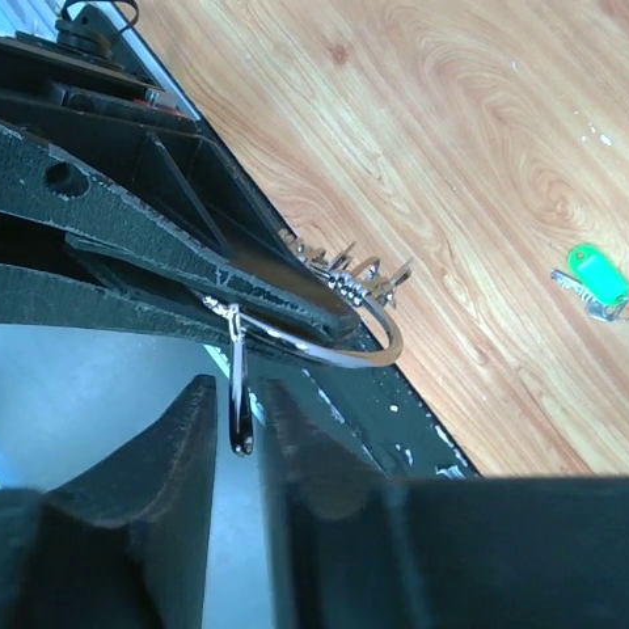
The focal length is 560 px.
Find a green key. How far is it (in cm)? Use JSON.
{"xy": [596, 271], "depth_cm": 39.0}
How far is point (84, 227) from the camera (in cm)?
13.2
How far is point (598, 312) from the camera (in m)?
0.398
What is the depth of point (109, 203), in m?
0.131
